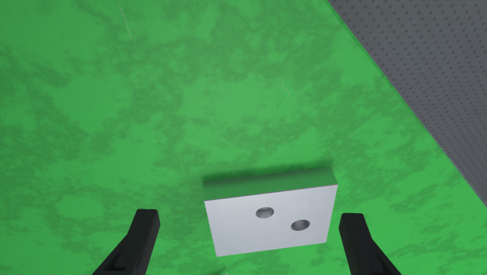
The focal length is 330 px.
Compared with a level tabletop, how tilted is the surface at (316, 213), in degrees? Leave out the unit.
0

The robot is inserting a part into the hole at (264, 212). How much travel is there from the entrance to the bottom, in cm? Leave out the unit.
0.8

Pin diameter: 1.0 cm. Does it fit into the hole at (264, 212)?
Yep

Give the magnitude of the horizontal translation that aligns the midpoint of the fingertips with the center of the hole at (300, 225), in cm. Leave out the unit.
16.2

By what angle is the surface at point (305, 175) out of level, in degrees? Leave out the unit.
90

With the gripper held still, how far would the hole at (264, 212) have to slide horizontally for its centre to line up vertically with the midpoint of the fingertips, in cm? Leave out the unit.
12.6

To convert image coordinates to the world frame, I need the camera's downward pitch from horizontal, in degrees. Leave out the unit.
48

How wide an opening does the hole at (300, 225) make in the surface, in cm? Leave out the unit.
1.9

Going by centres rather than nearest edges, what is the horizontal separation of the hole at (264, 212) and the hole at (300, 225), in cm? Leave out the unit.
4.5

